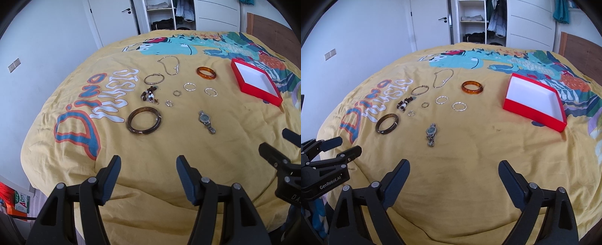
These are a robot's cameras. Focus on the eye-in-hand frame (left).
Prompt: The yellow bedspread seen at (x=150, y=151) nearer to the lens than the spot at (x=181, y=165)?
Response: no

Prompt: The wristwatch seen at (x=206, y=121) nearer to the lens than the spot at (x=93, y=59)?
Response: yes

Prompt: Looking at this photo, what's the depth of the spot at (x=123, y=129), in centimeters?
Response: 24.9

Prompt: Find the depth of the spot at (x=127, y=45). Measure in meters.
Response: 0.733

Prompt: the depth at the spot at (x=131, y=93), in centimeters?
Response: 32.7

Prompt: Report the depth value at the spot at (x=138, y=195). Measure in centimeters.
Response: 15.3

